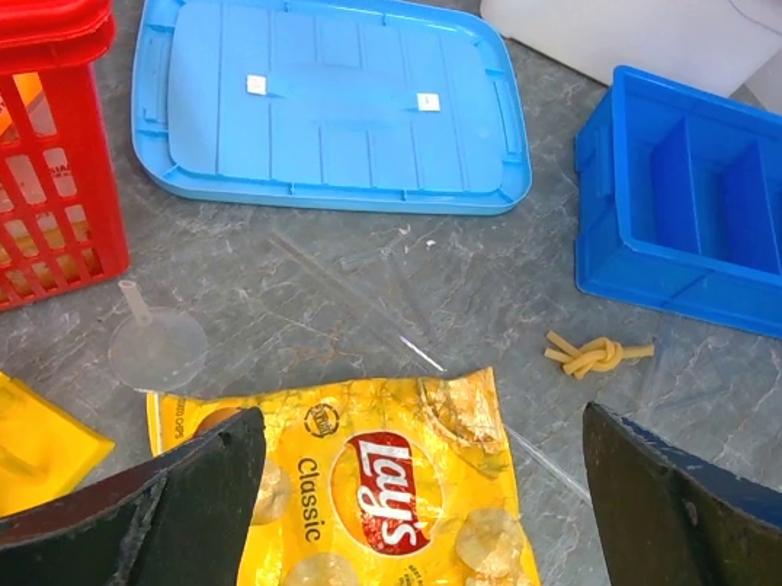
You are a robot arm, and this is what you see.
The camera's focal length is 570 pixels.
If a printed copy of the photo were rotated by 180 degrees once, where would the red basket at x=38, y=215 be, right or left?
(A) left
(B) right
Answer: B
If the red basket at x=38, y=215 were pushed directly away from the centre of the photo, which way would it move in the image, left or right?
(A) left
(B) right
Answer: A
